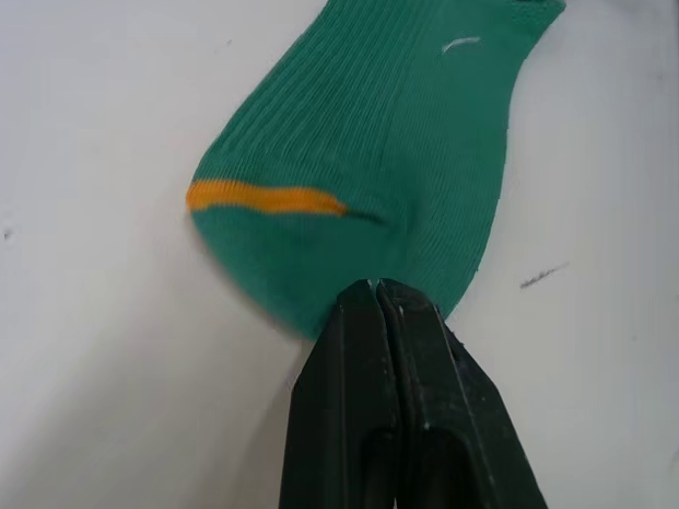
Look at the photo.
(1) Looking at this photo, what's the depth of pixel 555,269?
[A] 13.0 cm
[B] 9.1 cm
Solution: [A] 13.0 cm
(2) Which is the far one, pixel 496,205 or pixel 208,338?
[A] pixel 208,338
[B] pixel 496,205
Solution: [B] pixel 496,205
(3) Between pixel 466,367 and pixel 346,218, which is at greater depth?
[A] pixel 466,367
[B] pixel 346,218
Solution: [B] pixel 346,218
(4) How far from the camera would you say pixel 249,407 is?
[A] 2.1 cm
[B] 9.2 cm
[C] 4.4 cm
Solution: [B] 9.2 cm
(5) what depth is pixel 226,398 at
[A] 9.0 cm
[B] 5.0 cm
[C] 16.3 cm
Solution: [A] 9.0 cm
